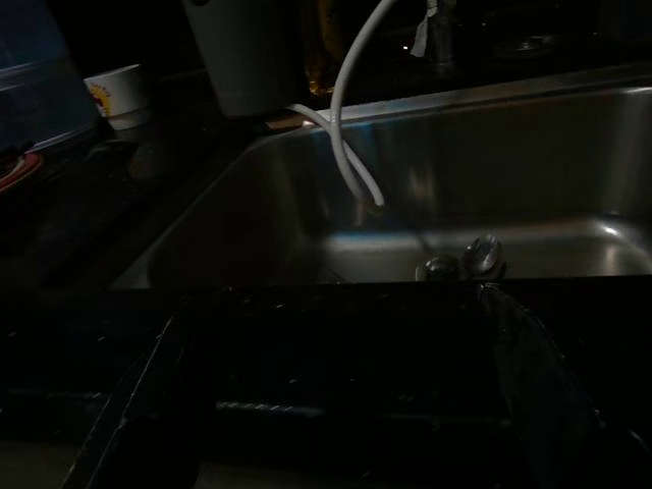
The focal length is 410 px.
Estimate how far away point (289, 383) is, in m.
0.11
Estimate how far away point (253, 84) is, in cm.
52.3
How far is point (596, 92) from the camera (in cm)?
45.8
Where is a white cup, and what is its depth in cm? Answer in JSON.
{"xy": [118, 91], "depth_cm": 61.7}
